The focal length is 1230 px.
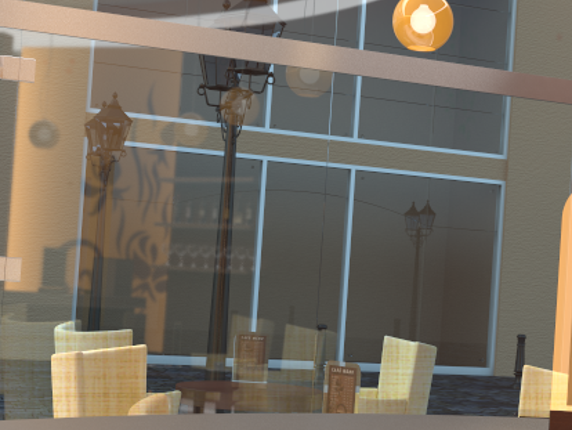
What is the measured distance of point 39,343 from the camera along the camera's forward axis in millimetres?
6365

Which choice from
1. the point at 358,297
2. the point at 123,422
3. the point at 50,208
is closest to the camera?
the point at 123,422

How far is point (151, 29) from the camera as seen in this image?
6.56 meters

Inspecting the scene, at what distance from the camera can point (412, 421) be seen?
2.08 metres

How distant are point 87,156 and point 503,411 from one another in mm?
2757

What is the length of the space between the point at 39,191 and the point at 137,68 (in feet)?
2.66

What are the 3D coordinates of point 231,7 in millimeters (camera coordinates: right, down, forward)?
(-283, -1106, 6696)

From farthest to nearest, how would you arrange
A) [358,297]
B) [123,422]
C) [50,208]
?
1. [358,297]
2. [50,208]
3. [123,422]

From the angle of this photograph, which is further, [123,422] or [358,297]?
[358,297]

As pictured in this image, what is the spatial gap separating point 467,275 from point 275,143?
53.4 inches

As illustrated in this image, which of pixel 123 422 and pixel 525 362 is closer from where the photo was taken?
pixel 123 422

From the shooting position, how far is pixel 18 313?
20.8ft

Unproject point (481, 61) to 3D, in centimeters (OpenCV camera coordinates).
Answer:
(114, -89, 709)

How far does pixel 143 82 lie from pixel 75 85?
341 mm

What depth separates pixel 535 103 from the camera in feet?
23.6

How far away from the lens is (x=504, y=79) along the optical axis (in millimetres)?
7119

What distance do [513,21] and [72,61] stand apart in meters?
2.53

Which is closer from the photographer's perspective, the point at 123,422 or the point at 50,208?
the point at 123,422

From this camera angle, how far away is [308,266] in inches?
266

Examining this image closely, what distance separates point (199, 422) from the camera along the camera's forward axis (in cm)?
191

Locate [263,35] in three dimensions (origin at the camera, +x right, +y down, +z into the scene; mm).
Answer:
(-116, -969, 6739)

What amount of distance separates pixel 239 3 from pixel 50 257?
5.50 ft

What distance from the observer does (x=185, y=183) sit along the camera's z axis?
659cm
